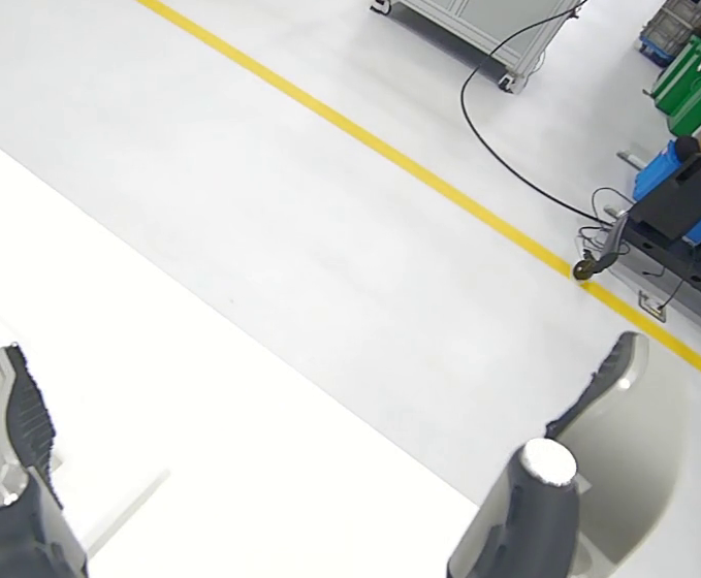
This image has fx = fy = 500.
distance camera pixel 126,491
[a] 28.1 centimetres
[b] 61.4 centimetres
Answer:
a
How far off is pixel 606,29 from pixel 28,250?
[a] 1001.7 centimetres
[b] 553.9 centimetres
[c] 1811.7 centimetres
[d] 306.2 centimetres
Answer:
b
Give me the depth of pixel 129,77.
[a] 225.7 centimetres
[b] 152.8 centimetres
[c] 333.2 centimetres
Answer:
b
